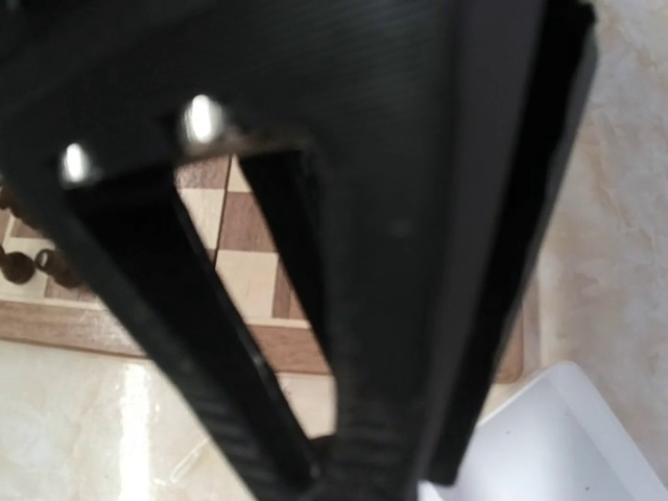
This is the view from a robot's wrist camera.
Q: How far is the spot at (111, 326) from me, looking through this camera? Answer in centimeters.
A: 24.1 cm, roughly.
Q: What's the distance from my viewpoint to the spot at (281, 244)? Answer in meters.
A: Somewhere near 0.100 m.
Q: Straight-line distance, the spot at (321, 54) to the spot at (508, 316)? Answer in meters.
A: Best guess: 0.056 m.
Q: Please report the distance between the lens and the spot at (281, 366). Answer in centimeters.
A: 23.2 cm.
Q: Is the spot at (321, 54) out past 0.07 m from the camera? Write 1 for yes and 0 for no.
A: 0
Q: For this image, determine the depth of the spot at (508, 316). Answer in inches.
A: The spot at (508, 316) sits about 3.1 in away.
